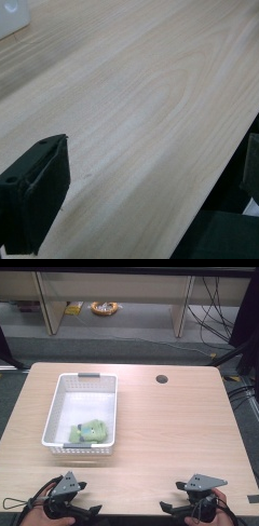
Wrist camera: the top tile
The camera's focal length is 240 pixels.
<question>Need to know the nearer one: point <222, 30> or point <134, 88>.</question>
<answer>It's point <134, 88>.</answer>
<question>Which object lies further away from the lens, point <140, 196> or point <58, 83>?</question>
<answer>Point <58, 83> lies farther out.</answer>
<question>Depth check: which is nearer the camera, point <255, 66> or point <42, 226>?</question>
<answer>Point <42, 226> is closer.</answer>
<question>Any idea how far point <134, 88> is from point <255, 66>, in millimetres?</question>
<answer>My estimate is 112 millimeters.</answer>
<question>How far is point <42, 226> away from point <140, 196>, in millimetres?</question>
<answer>It comes to 63 millimeters.</answer>
